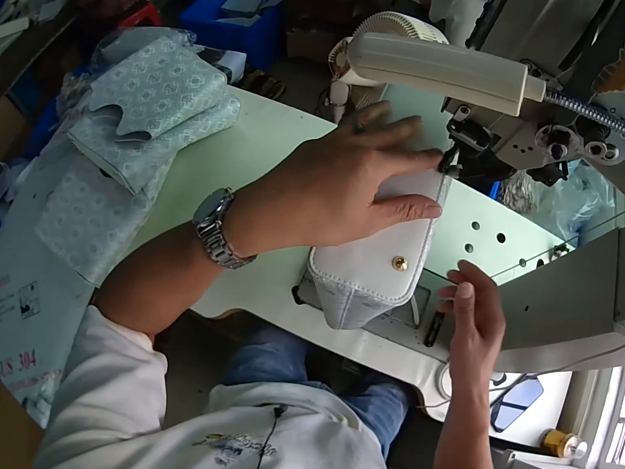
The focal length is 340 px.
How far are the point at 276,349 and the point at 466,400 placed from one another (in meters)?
0.445

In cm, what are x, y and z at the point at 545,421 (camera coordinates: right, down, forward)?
(56.4, 46.6, 58.8)

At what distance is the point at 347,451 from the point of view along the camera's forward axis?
35.1 centimetres

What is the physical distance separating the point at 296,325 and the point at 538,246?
2.163 feet

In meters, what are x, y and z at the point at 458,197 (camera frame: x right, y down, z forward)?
(0.367, -0.097, 0.794)

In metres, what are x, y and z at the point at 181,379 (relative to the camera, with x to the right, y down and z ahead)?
(-0.533, 0.558, 1.171)

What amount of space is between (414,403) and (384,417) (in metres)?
0.126

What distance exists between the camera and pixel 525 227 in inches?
30.16

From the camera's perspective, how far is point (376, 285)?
259 millimetres

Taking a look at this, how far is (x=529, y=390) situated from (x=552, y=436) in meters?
0.524

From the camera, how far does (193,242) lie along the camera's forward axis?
25.7 centimetres

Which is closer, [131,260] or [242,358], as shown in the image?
[131,260]

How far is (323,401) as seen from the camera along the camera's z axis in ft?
1.889

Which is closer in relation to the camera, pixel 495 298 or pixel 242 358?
pixel 495 298

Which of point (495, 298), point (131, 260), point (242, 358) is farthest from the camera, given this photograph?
point (242, 358)

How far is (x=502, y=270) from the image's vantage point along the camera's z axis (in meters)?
0.739

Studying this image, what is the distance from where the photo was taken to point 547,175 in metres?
0.245

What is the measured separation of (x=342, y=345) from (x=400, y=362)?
0.428 feet

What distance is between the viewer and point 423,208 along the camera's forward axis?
0.260 metres

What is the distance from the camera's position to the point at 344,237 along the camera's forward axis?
246mm

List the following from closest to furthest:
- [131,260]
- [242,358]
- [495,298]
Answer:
1. [131,260]
2. [495,298]
3. [242,358]

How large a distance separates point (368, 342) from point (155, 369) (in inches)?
19.45
